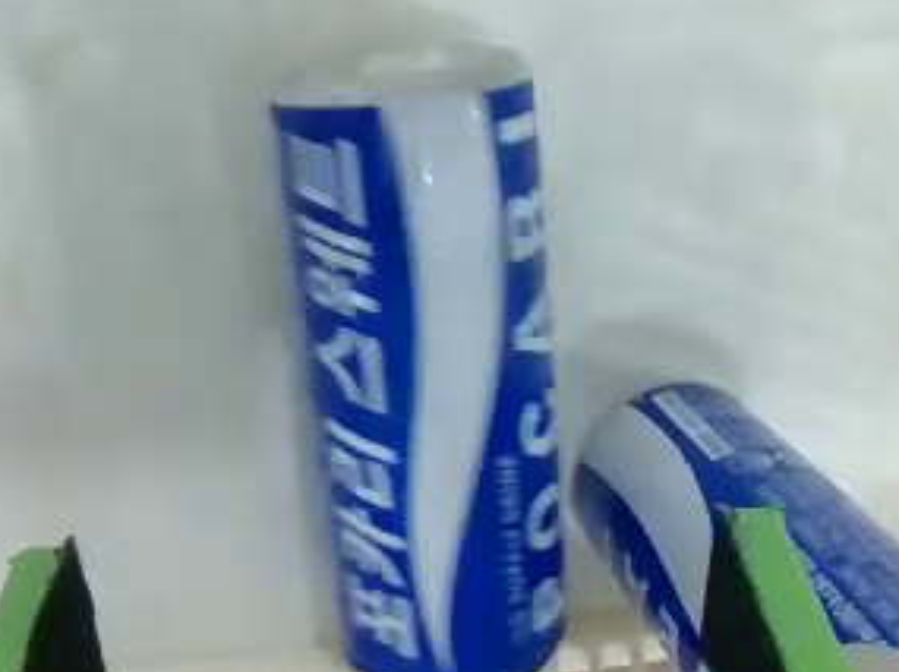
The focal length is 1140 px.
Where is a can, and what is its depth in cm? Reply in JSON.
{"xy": [411, 149], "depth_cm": 21.0}
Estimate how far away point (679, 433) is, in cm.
25.4
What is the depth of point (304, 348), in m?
0.261
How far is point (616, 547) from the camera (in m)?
0.261
